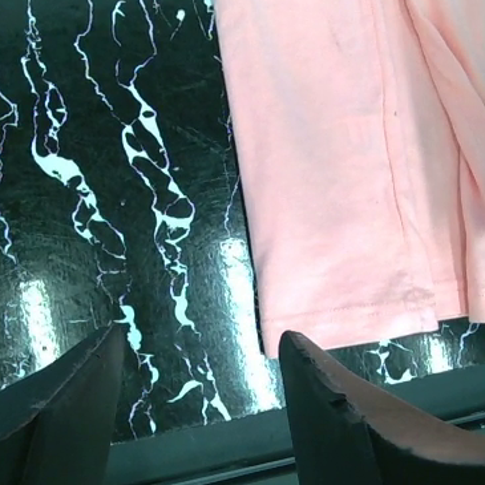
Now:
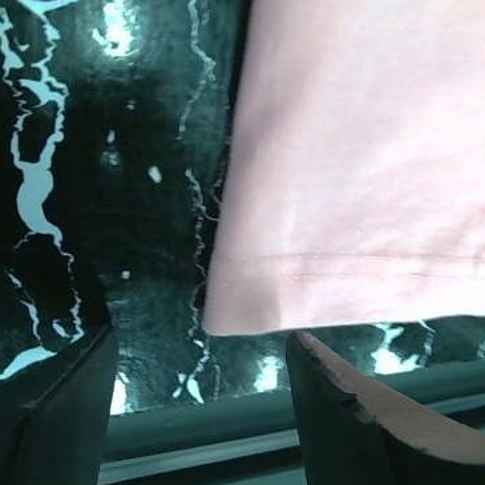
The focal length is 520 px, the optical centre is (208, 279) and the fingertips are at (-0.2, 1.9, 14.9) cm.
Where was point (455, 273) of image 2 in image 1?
[395, 309]
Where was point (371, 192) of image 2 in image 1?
[328, 278]
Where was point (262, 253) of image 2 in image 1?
[280, 315]
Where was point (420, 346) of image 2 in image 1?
[409, 362]
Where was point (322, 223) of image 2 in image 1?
[307, 297]
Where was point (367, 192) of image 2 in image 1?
[326, 278]
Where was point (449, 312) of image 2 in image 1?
[404, 332]
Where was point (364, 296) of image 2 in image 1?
[347, 330]
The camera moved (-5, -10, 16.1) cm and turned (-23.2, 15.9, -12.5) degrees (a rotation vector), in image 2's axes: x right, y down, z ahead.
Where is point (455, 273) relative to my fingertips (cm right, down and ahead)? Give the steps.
In image 1: (395, 309)
Lens distortion: small
Corrected for the turn = (395, 309) rotated by (23.2, -15.9, 12.5) degrees = (260, 121)
Shift in x = 260 - 455 = -195 px
Pixels from centre = 260 - 208 = 52 px
Depth = (focal length × move right - pixels from centre × move ahead) / shift = (520 × (-5) - 52 × 16.1) / (-195) = (-2600 - 837.2) / (-195) = -3437.2 / (-195) = 17.6 cm
Right of the camera = (x - centre x) × depth / focal length = (455 - 208) × 17.6 / 520 = 8.4 cm
Down from the camera = (y - centre y) × depth / focal length = (273 - 279) × 17.6 / 520 = -0.2 cm
From the fingertips = (right, down, depth) - fingertips = (8.4, -0.2, 17.6) - (-0.2, 1.9, 14.9) = (8.6, -2.1, 2.7) cm
Between the fingers? no
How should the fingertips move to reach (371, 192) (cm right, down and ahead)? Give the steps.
In image 1: (328, 278)
Lens distortion: small
Corrected for the turn = (328, 278) rotated by (23.2, -15.9, 12.5) degrees = (206, 71)
Shift in x = 206 - 371 = -165 px
Pixels from centre = 206 - 208 = -2 px
Depth = (focal length × move right - pixels from centre × move ahead) / shift = (520 × (-5) - (-2) × 16.1) / (-165) = (-2600 - (-32.2)) / (-165) = -2567.8 / (-165) = 15.6 cm
Right of the camera = (x - centre x) × depth / focal length = (371 - 208) × 15.6 / 520 = 4.9 cm
Down from the camera = (y - centre y) × depth / focal length = (192 - 279) × 15.6 / 520 = -2.6 cm
From the fingertips = (right, down, depth) - fingertips = (4.9, -2.6, 15.6) - (-0.2, 1.9, 14.9) = (5.1, -4.5, 0.7) cm
Between the fingers? no
